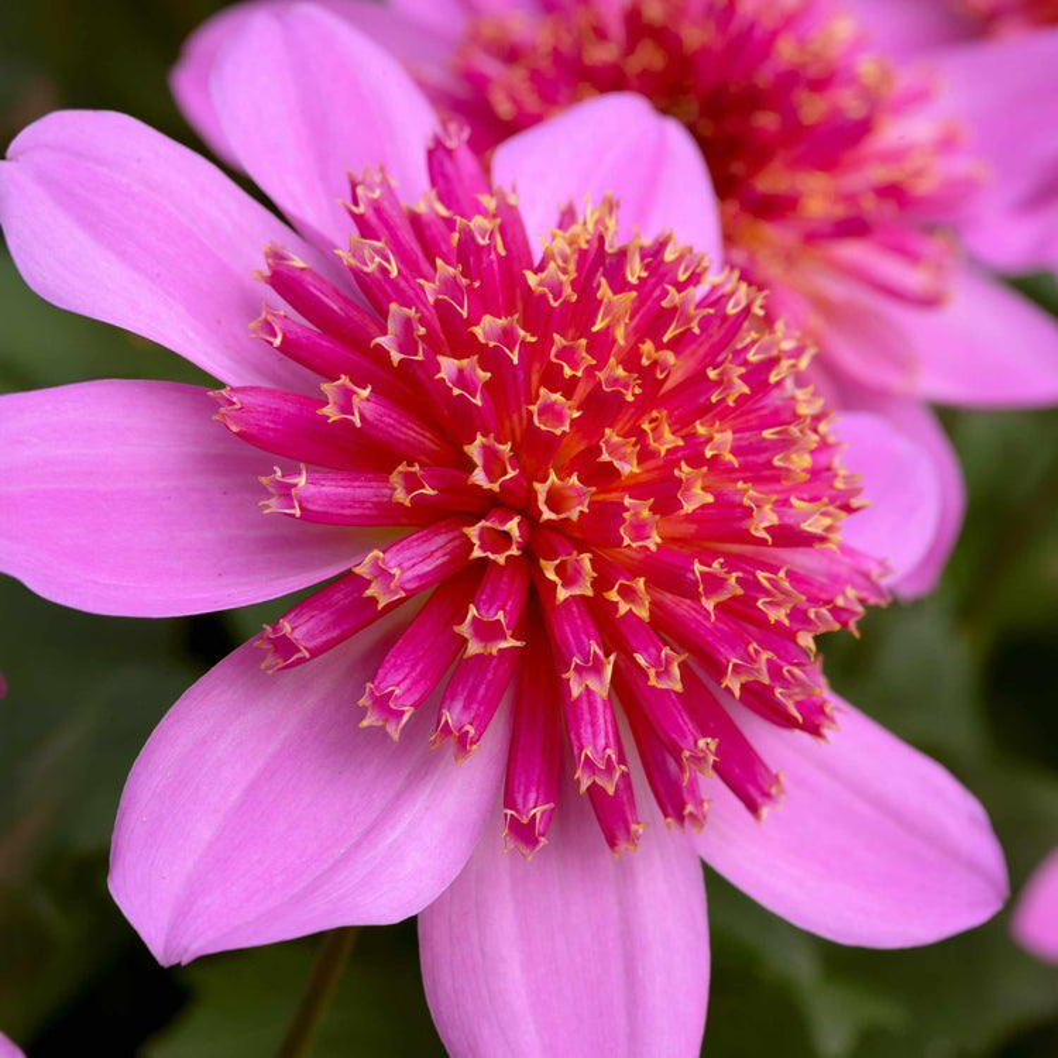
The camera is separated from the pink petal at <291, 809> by 14.4 cm.
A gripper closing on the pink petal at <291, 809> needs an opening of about 2.2 cm.
